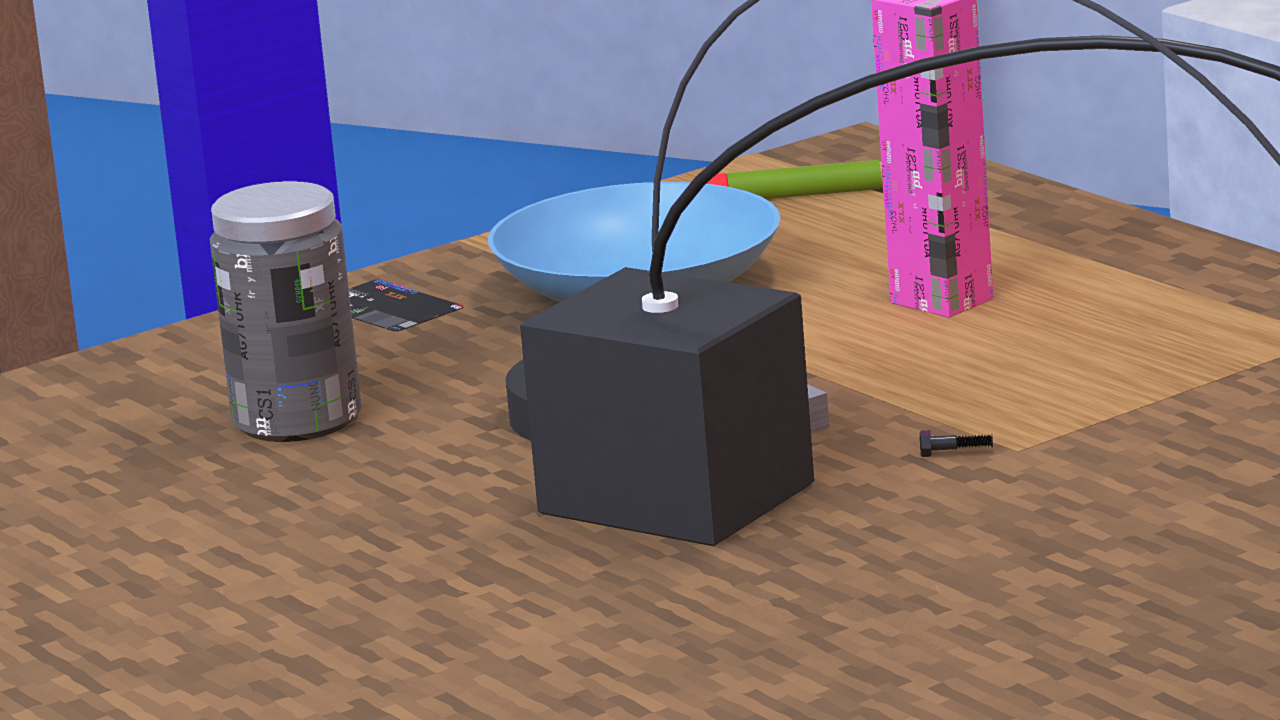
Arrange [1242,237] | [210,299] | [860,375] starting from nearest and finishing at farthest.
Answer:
[860,375] → [210,299] → [1242,237]

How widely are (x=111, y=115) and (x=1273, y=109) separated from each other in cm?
206.8

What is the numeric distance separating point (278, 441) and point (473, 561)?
22.8 centimetres

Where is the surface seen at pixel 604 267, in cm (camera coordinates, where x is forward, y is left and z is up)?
(270.9, 2.2, 5.6)

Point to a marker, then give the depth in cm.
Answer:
[806,179], 281.3 cm

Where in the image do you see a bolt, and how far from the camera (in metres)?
[950, 442], 2.379 metres

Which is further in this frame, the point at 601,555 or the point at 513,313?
the point at 513,313

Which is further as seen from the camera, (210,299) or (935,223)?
(210,299)

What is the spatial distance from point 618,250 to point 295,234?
33.4 centimetres

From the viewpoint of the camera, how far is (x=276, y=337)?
2.455 meters

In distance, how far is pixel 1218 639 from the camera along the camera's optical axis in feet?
6.980

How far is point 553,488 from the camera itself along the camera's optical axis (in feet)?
7.665

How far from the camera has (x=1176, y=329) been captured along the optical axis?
2.537 meters

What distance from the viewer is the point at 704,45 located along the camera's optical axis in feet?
7.417

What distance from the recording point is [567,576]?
2266 mm

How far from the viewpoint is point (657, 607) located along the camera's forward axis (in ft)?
7.280

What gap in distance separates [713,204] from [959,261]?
0.204 m

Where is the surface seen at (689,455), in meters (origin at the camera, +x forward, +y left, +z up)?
(2.275, -0.025, -0.049)

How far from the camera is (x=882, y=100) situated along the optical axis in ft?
8.439
